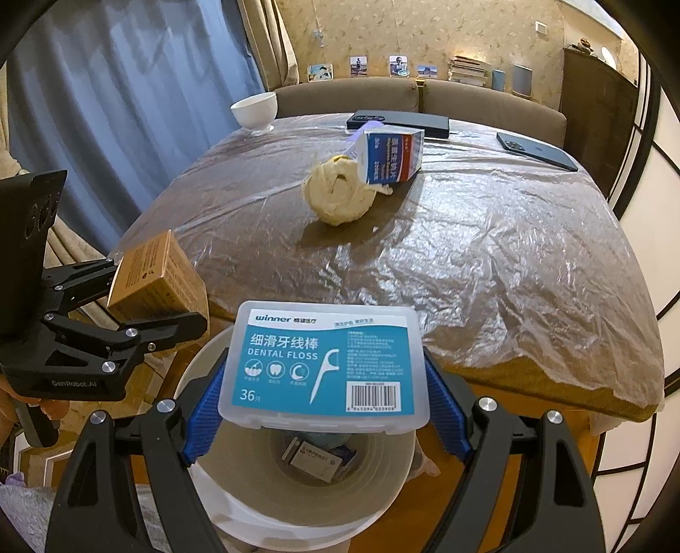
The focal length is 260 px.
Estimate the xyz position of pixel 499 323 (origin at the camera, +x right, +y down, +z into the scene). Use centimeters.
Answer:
(11.3, 2.5, 14.4)

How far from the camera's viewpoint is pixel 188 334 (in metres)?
0.135

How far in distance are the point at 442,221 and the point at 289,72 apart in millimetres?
1771

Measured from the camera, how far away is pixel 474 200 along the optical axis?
21.8 cm

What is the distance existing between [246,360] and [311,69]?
193.9 cm

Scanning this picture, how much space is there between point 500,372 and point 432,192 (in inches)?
7.05

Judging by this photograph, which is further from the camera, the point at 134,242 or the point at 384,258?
the point at 134,242

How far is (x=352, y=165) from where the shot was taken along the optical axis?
7.83 inches

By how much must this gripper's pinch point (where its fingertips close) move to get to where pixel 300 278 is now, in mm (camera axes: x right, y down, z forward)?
(-22, -42, 67)

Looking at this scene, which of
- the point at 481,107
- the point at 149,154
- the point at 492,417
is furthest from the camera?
the point at 481,107

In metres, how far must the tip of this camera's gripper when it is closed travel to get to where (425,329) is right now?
0.065

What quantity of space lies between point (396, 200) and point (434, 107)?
4.647 feet

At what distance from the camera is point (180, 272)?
143 mm

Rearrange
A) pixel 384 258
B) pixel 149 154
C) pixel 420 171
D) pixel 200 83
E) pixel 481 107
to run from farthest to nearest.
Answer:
pixel 481 107
pixel 200 83
pixel 149 154
pixel 420 171
pixel 384 258

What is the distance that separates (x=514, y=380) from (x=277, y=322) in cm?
14.2

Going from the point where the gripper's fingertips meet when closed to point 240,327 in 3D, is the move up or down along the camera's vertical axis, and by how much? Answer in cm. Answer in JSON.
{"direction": "up", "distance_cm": 1.9}

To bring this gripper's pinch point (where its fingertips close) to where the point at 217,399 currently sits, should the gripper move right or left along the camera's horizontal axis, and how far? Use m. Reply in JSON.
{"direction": "left", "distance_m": 0.043}

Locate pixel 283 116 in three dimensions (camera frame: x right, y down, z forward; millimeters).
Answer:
(-294, -1119, 1452)

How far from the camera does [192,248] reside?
24.4 cm

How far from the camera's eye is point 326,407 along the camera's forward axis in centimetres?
8.7

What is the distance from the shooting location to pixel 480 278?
167 millimetres

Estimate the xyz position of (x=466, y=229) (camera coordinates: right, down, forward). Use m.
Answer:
(0.118, -0.048, 0.197)

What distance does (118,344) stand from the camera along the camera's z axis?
97mm

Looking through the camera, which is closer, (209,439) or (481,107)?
(209,439)

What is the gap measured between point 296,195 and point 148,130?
953mm

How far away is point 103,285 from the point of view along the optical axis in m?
0.151

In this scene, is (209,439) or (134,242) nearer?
(209,439)
